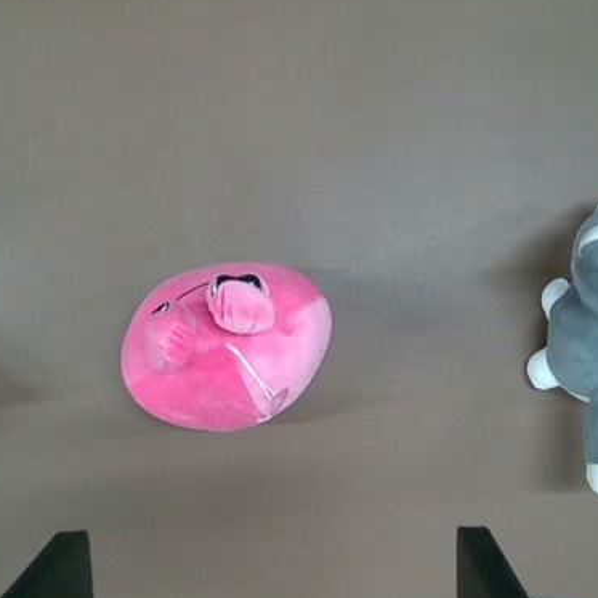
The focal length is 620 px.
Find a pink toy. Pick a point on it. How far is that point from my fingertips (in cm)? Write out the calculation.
Where the fingertips would meet: pixel (274, 539), depth ~ 16.4 cm
Pink toy: pixel (226, 342), depth ~ 48.3 cm
Ahead = object depth - fingertip depth = 48.3 - 16.4 = 31.9 cm
Right of the fingertips ~ -5.8 cm
Down from the fingertips ~ -3.8 cm
Total distance = sqrt(ahead**2 + right**2 + down**2) = sqrt(31.9**2 + (-5.8)**2 + (-3.8)**2) = 32.6 cm
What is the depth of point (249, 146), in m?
0.63
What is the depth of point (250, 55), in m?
0.63
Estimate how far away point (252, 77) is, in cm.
63.3
